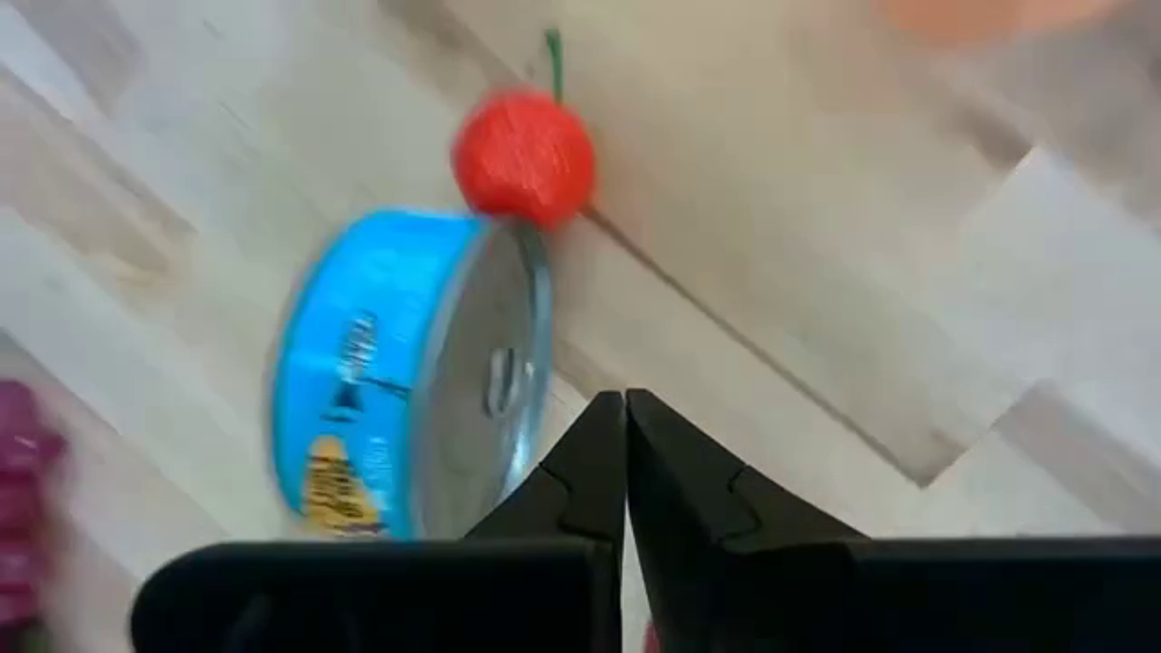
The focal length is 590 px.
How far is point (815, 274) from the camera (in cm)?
16.6
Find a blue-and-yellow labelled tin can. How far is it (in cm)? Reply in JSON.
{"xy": [410, 372], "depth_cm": 10.5}
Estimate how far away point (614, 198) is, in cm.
17.5
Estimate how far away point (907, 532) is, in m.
0.171
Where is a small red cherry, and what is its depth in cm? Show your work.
Pixel: (523, 156)
Edges: (456, 136), (593, 176)
Apparent size = √((593 - 456)² + (176 - 136)²) = 143 px
True size ≈ 3.7 cm
Depth = focal length × true size / apparent size = 590 × 3.7 / 143 = 15.3 cm
